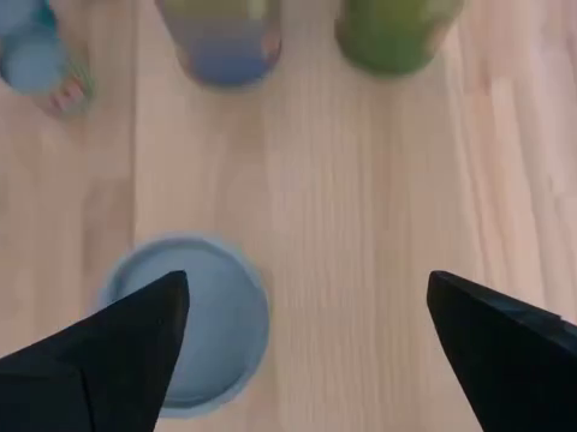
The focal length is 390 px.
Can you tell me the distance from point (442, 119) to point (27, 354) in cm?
24.1

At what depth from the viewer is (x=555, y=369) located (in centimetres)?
6.6

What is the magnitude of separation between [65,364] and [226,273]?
3.58 inches

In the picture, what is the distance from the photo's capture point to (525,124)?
1.318 feet

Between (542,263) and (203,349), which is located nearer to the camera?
(203,349)

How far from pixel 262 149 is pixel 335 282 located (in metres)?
0.090

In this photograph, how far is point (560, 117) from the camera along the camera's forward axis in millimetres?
404

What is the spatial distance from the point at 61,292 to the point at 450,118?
35.9 cm

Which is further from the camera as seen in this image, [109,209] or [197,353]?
[109,209]

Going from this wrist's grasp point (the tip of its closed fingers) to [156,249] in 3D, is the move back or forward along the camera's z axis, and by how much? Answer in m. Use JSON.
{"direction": "forward", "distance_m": 0.037}

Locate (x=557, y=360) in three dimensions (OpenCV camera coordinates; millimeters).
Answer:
(45, 24, 66)

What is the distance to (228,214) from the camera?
0.746 ft

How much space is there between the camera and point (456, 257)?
228mm

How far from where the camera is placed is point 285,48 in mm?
247

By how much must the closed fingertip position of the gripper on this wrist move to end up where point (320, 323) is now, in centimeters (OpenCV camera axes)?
(1.0, 4.1, 10.9)

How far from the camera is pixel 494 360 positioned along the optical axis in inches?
3.20

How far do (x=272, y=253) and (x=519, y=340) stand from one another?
0.159m

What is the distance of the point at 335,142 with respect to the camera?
0.237m

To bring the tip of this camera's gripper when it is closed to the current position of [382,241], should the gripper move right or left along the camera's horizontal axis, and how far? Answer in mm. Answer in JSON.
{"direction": "right", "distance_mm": 47}

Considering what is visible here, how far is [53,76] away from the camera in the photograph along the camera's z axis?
1.122 ft

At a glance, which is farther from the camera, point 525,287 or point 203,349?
point 525,287

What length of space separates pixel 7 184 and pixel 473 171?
462 millimetres

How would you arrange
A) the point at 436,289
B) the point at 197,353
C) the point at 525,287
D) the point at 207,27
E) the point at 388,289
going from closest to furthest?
the point at 436,289
the point at 197,353
the point at 207,27
the point at 388,289
the point at 525,287

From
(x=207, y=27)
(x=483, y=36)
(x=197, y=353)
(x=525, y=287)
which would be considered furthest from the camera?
(x=483, y=36)

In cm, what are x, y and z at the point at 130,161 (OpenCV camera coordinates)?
(-15.7, -5.4, 38.3)

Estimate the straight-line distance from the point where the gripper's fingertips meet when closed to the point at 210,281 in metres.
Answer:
0.053

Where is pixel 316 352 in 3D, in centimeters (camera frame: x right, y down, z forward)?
(1.6, 7.6, 21.6)
